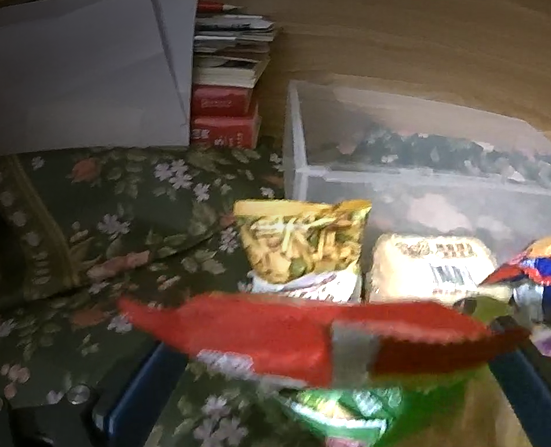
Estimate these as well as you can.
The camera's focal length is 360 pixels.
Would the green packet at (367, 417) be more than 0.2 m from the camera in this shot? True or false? False.
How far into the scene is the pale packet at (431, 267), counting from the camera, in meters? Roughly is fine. Approximately 0.18 m.
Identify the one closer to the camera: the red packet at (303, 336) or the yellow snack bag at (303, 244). The red packet.
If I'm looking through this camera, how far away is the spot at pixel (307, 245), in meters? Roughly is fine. Approximately 0.17 m.
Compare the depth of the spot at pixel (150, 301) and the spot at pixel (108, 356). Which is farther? The spot at pixel (150, 301).
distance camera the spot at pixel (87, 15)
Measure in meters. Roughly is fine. Approximately 0.21 m.
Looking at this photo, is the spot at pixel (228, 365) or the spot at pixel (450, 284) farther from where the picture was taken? The spot at pixel (450, 284).
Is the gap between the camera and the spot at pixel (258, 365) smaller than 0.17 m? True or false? True.
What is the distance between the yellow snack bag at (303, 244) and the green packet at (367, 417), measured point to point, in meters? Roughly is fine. Approximately 0.09 m.
